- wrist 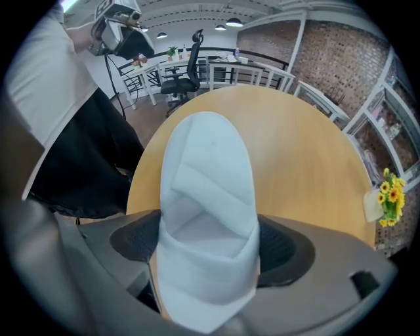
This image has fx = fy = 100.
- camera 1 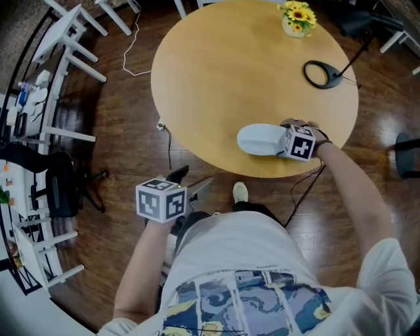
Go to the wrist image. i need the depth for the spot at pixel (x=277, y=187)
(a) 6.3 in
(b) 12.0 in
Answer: (a)
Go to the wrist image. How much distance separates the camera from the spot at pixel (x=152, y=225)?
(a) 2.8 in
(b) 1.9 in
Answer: (a)
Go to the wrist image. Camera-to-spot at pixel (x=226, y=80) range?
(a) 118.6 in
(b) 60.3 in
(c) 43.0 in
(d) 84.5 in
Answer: (d)
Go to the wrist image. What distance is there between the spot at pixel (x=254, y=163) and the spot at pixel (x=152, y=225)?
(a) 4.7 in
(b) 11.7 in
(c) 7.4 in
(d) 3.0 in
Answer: (c)
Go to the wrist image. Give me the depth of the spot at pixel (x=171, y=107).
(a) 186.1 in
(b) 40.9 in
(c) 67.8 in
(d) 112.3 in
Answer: (c)
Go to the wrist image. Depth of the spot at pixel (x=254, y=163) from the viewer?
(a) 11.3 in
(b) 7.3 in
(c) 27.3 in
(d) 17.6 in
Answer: (b)
